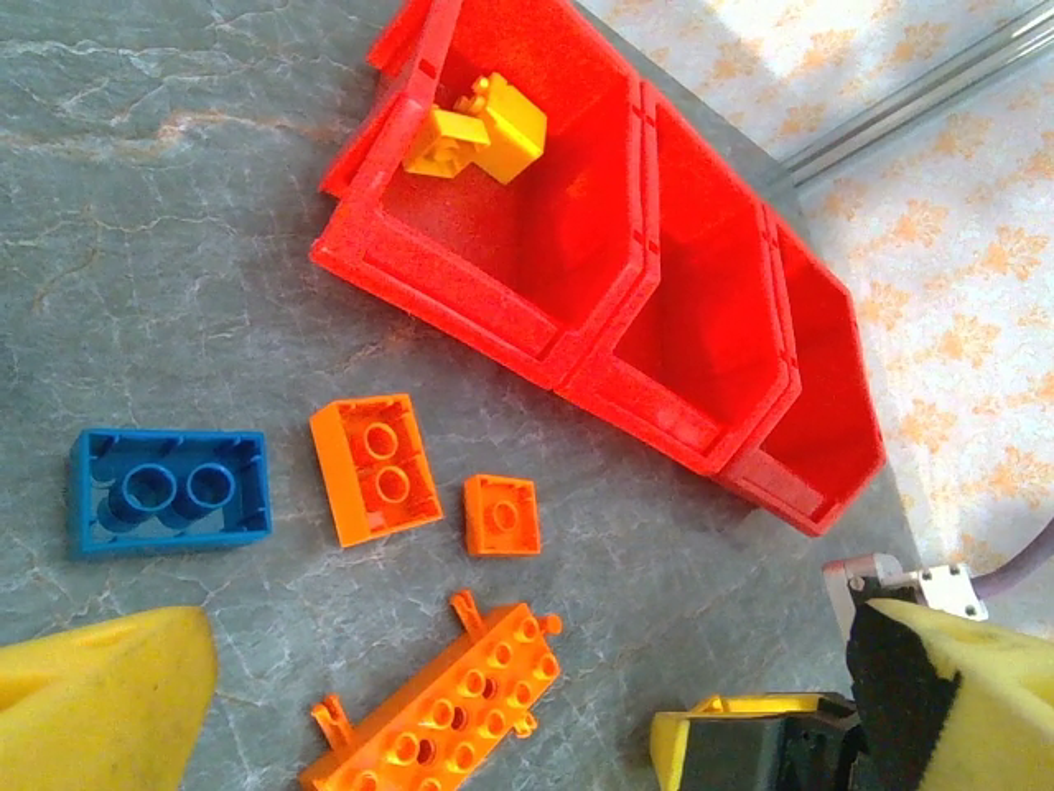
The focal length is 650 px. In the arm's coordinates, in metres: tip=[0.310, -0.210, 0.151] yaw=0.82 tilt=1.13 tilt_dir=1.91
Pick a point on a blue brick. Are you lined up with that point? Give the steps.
Blue brick: pixel (152, 493)
Where the gripper would land if lowered vertically: (192, 684)
Error right in the picture ≈ -0.026 m
Error up in the picture ≈ 0.047 m
Picture right, in the arm's axes = (cos(yaw), sin(yaw)) = (cos(0.82), sin(0.82)) = (0.682, 0.731)
Picture up, in the arm's axes = (-sin(yaw), cos(yaw)) = (-0.731, 0.682)
Move = error right × picture right + error up × picture up = -0.026 × (0.682, 0.731) + 0.047 × (-0.731, 0.682) = (-0.052, 0.013) m
Goal = tip + move = (0.310, -0.210) + (-0.052, 0.013) = (0.258, -0.197) m
Distance to move = √((-0.052)² + 0.013²) = 0.054 m
Lined up (within 0.02 m)? 0.054 ≥ 0.02, so no
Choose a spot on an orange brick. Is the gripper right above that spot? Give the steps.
Orange brick: pixel (368, 437)
Where the gripper would land if lowered vertically: (192, 684)
Error right in the picture ≈ 0.038 m
Error up in the picture ≈ 0.083 m
Picture right, in the arm's axes = (cos(yaw), sin(yaw)) = (cos(0.82), sin(0.82)) = (0.682, 0.731)
Picture up, in the arm's axes = (-sin(yaw), cos(yaw)) = (-0.731, 0.682)
Move = error right × picture right + error up × picture up = 0.038 × (0.682, 0.731) + 0.083 × (-0.731, 0.682) = (-0.035, 0.084) m
Goal = tip + move = (0.310, -0.210) + (-0.035, 0.084) = (0.275, -0.126) m
Distance to move = √((-0.035)² + 0.084²) = 0.091 m
Lined up (within 0.02 m)? 0.091 ≥ 0.02, so no
